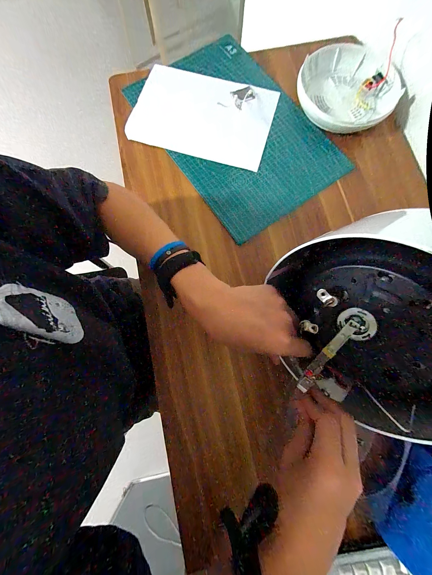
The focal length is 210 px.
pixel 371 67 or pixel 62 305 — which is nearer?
pixel 62 305

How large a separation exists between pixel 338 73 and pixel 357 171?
24.5 cm

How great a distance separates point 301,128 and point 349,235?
0.40 meters

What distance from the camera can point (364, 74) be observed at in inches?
17.92

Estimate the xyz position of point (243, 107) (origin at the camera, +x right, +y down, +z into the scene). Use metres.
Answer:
(0.061, -0.398, 0.459)

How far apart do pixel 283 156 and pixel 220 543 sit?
0.61 metres

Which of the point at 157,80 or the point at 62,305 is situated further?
the point at 157,80

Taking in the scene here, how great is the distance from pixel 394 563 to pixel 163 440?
90.3cm

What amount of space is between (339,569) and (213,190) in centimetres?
61.1

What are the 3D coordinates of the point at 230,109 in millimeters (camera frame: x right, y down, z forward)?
(32, -393, 460)

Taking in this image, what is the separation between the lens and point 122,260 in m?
0.69

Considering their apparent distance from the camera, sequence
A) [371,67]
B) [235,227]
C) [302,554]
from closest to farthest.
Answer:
[302,554], [235,227], [371,67]

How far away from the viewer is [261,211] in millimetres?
410

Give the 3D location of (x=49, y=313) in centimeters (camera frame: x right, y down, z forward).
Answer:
(-17.1, 2.6, 21.5)

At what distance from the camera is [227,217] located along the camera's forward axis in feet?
1.31

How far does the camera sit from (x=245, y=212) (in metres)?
0.41

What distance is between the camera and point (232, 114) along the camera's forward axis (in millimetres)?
469

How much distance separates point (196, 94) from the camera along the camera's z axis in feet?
1.43

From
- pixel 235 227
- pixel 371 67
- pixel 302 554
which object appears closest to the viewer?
pixel 302 554

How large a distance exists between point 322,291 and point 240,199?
10.31 inches

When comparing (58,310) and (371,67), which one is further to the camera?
(371,67)

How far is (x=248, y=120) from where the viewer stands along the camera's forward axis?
1.598 feet

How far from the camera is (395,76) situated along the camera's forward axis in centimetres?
42.9
